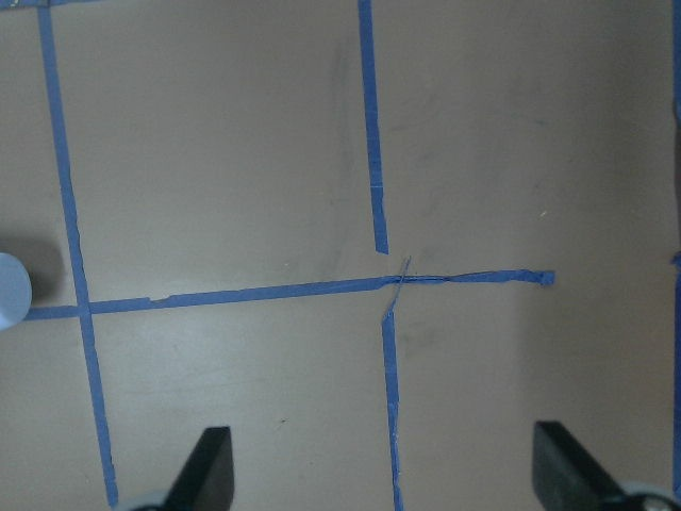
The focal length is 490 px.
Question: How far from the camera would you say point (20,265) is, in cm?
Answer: I'd estimate 37.8 cm.

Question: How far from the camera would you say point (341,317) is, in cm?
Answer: I'd estimate 40.2 cm.

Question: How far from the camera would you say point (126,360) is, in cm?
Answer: I'd estimate 40.7 cm.

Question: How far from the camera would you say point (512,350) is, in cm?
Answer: I'd estimate 40.5 cm.

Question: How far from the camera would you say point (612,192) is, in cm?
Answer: I'd estimate 39.0 cm.

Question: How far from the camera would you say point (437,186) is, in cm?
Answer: I'd estimate 39.0 cm.

